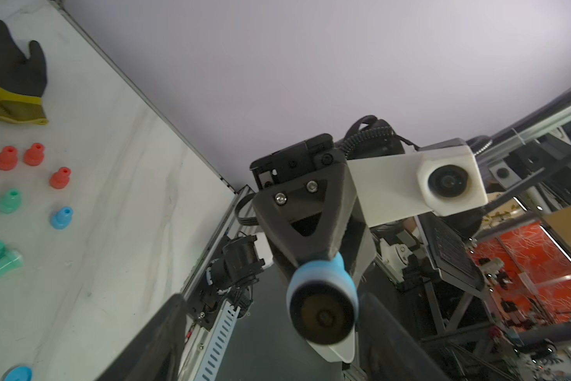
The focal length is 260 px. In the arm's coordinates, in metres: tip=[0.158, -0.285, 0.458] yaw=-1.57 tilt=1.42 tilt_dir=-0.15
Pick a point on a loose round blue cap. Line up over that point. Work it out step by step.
Loose round blue cap: pixel (16, 378)
Spot straight below the gripper: below the picture
Error right in the picture: about -0.021 m
Error up in the picture: about 0.051 m
Picture right, in the arm's axes = (cos(yaw), sin(yaw)) = (cos(-1.57), sin(-1.57)) = (0.001, -1.000)
Picture up, in the arm's axes = (-sin(yaw), cos(yaw)) = (1.000, 0.001)
Move = error right * picture right + error up * picture up = -0.021 * (0.001, -1.000) + 0.051 * (1.000, 0.001) = (0.051, 0.021) m
Target = tip + move = (0.158, -0.285) + (0.051, 0.021) = (0.209, -0.264) m
Length of the move = sqrt(0.051^2 + 0.021^2) = 0.055 m
Lined up to begin with (within 0.02 m)? 0.055 >= 0.02, so no
